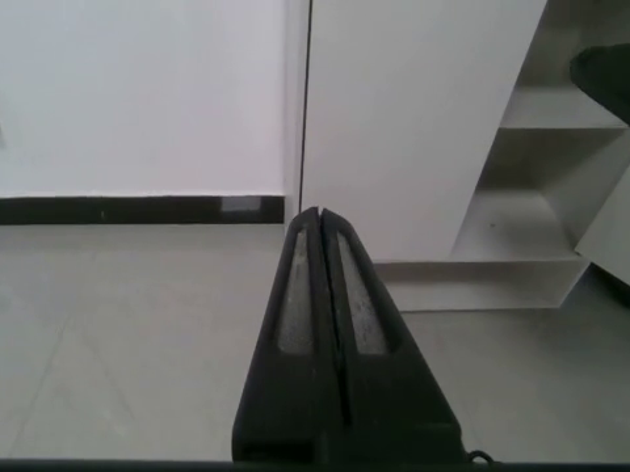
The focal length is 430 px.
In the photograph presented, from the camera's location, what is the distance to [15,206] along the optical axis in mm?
690

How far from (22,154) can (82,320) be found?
11.22 inches

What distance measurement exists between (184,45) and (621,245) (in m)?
0.630

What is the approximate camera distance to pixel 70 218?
2.345ft

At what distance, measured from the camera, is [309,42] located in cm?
39.0

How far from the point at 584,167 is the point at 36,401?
0.792 metres

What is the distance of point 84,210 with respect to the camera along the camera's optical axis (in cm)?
70.8

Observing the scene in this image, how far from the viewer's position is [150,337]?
597mm

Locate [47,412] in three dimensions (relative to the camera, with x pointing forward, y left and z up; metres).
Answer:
(0.508, 0.338, -0.223)

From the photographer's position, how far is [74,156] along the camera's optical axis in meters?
0.657

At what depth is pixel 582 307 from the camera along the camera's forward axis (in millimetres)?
733

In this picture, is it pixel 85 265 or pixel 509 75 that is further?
pixel 85 265

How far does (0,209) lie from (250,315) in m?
0.471

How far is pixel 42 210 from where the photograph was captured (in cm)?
69.8

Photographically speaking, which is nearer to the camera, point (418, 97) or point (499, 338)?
point (418, 97)

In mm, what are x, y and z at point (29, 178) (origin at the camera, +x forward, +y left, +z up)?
(669, 472, 95)

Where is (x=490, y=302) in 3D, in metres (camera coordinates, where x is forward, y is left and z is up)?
(0.718, -0.285, -0.109)

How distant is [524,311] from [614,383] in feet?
0.493

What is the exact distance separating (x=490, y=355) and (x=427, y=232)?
23.4cm

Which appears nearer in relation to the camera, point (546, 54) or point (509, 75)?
point (509, 75)

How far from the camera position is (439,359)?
2.065 feet
